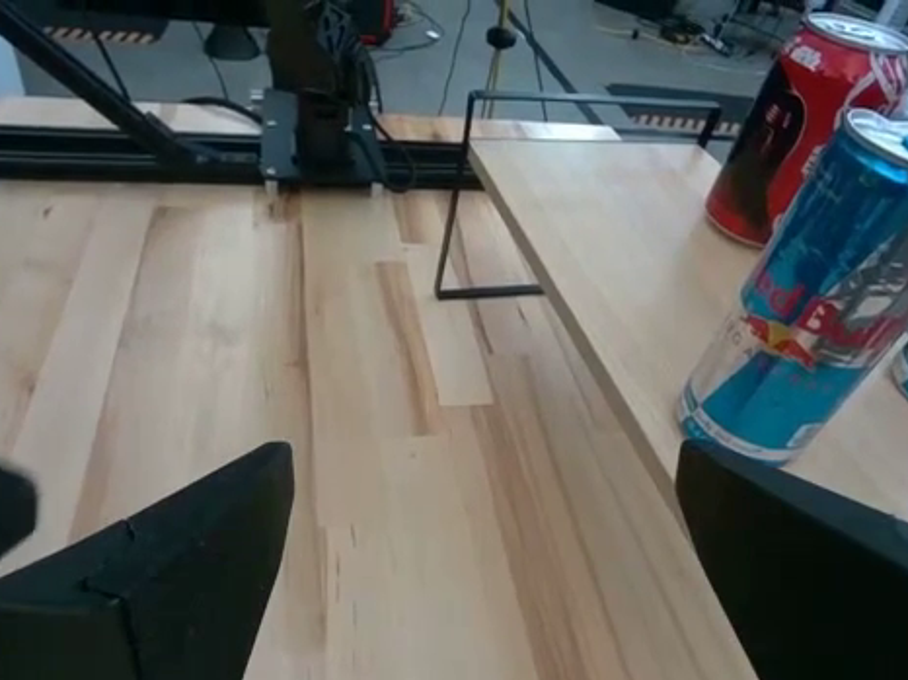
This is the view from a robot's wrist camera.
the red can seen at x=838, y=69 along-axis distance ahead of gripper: 25.7 centimetres.
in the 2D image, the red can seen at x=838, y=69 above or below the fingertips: Above.
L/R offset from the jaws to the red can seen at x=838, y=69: Right 19.7 centimetres.
